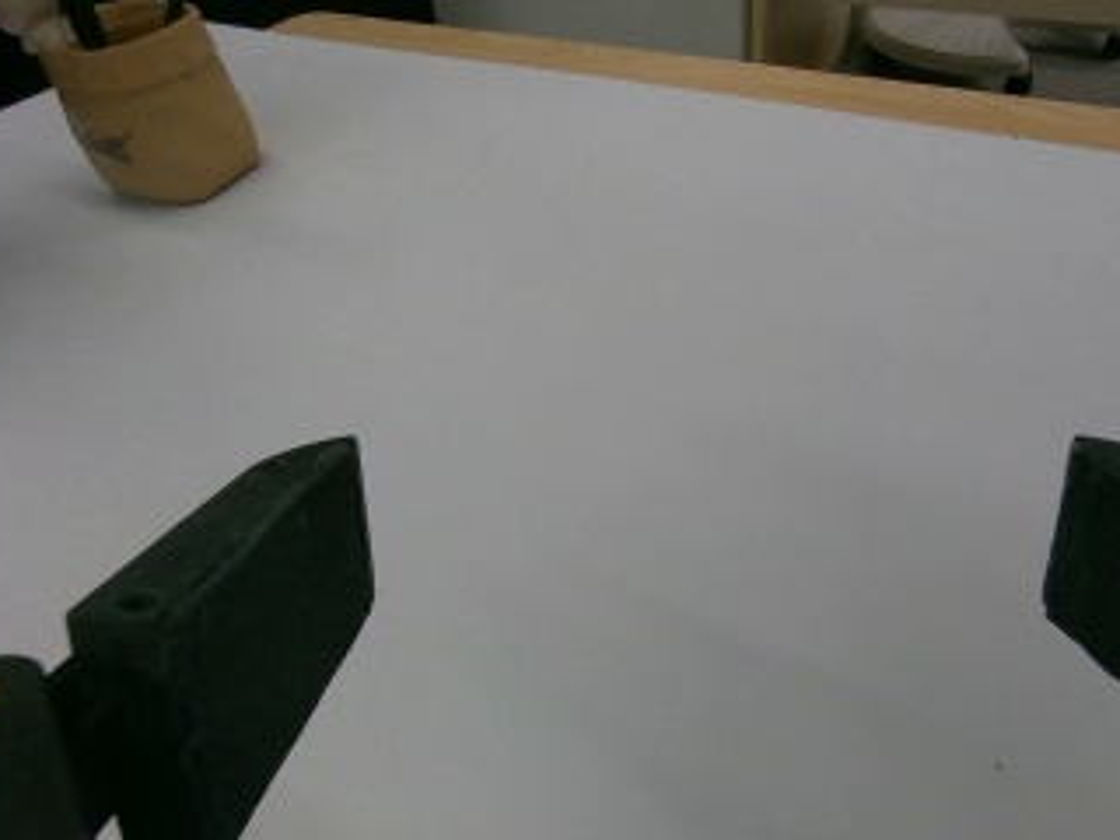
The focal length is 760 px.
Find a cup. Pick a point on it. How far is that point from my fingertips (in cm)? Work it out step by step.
Where the fingertips would meet: pixel (699, 463), depth ~ 11.2 cm
Cup: pixel (152, 106), depth ~ 35.1 cm
Forward = object depth - fingertip depth = 35.1 - 11.2 = 23.9 cm
Right of the fingertips ~ -23.5 cm
Down from the fingertips ~ -15.2 cm
Distance = sqrt(forward**2 + right**2 + down**2) = sqrt(23.9**2 + (-23.5)**2 + (-15.2)**2) = 36.8 cm
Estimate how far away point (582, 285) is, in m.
0.307
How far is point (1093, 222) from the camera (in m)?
0.308
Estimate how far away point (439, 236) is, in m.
0.343
